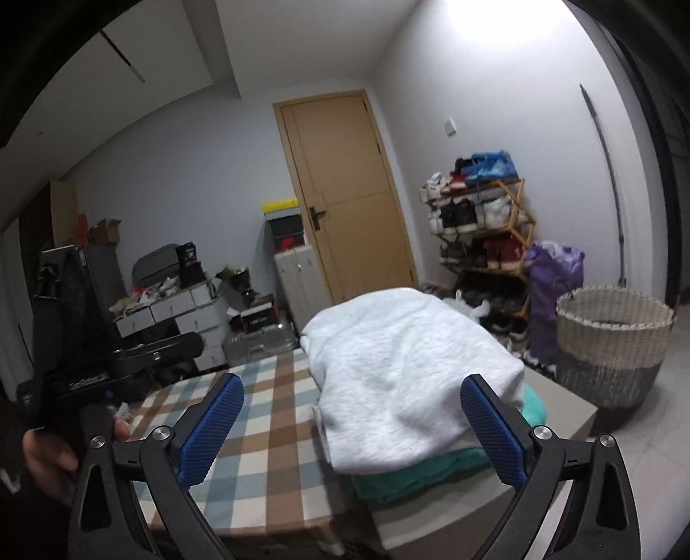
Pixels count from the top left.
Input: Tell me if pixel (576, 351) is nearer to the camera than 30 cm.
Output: no
